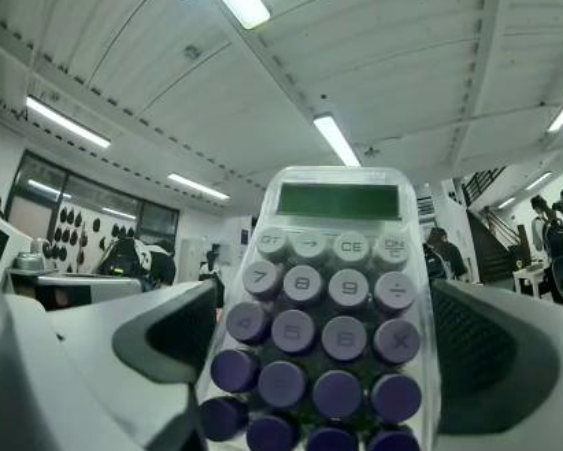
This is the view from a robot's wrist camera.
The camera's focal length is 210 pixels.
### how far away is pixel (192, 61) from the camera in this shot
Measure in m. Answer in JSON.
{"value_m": 1.522}

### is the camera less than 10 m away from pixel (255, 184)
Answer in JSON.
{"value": true}

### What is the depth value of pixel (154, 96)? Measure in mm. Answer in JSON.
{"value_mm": 1957}

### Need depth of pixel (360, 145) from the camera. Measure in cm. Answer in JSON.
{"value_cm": 272.6}

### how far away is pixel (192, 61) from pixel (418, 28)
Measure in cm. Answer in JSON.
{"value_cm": 203.3}

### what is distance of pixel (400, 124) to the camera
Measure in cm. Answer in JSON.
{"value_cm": 217.8}

